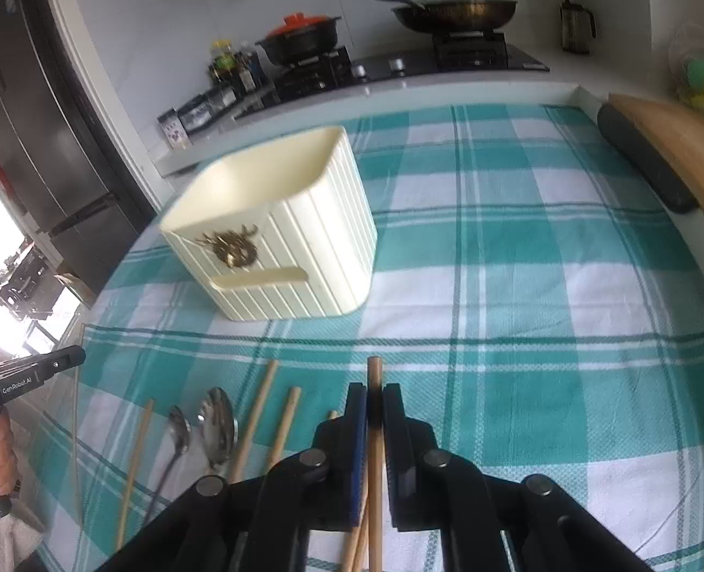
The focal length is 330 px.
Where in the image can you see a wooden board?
[703, 168]

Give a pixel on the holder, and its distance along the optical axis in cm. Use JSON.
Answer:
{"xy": [281, 249], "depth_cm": 23.9}

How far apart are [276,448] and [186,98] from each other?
1074 mm

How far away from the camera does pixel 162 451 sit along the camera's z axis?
245 mm

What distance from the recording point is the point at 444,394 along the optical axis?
0.22 m

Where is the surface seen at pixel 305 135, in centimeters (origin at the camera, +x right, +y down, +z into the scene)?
(-4.6, -14.3, 29.2)

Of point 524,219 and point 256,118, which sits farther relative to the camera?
point 256,118

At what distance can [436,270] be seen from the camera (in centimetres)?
29.7

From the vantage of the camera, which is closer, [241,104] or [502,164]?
[502,164]

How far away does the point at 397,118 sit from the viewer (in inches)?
21.84

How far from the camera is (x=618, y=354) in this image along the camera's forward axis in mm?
187

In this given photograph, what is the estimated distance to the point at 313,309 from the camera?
28.9 cm

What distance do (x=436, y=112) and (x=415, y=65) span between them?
0.26 metres

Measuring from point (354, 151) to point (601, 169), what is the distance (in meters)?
0.38

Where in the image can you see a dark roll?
(643,162)

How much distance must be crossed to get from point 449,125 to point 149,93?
829 millimetres

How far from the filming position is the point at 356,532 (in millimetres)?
167

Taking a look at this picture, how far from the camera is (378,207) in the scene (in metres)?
0.39

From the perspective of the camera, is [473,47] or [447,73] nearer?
[447,73]

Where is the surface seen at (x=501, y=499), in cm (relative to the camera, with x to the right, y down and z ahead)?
(3.2, 4.6, 5.6)
